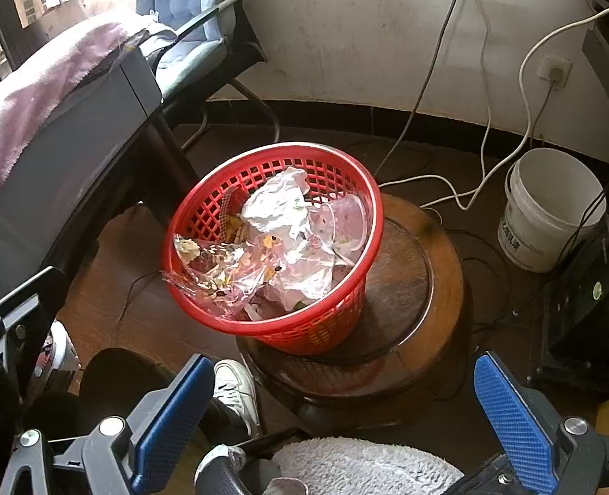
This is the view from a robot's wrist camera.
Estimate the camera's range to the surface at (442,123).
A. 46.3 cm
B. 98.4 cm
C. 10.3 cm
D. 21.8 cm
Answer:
B.
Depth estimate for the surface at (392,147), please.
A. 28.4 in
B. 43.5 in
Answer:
B.
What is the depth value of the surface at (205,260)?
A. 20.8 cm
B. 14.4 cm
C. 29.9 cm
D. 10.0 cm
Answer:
C.
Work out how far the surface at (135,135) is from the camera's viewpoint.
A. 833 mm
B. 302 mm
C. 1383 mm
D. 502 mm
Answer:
B.
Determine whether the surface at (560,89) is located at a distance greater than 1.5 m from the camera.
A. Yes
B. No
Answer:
B.
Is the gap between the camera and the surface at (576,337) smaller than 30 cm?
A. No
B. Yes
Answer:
A.
